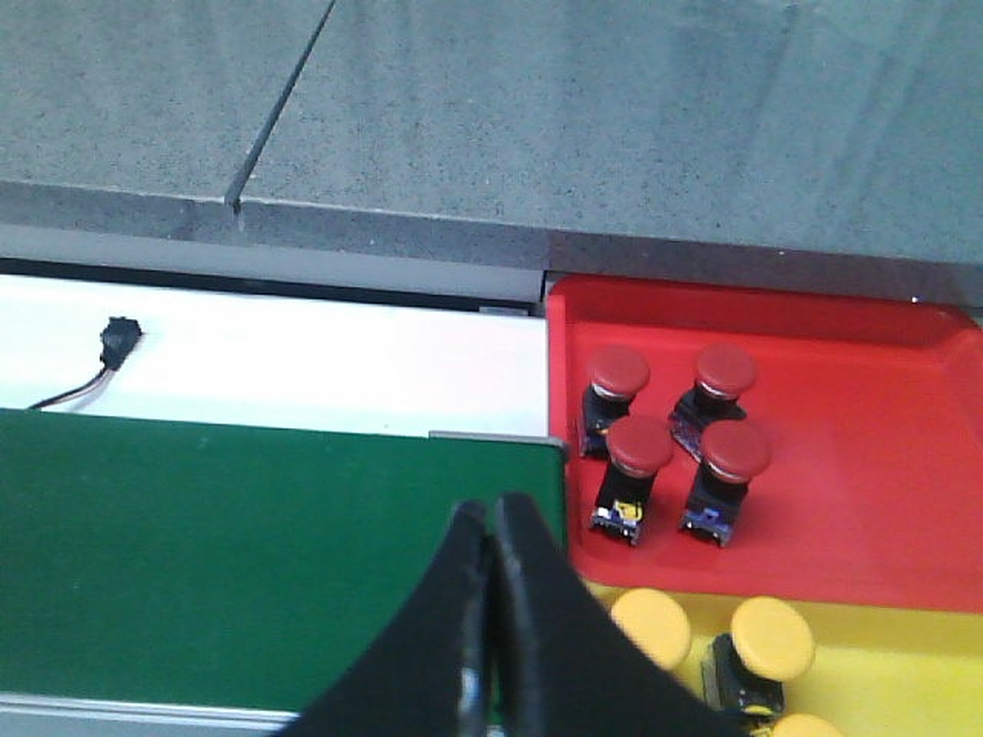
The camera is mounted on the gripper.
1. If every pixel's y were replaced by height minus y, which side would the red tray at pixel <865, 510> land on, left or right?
Right.
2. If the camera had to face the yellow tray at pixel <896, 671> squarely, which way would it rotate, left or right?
Right.
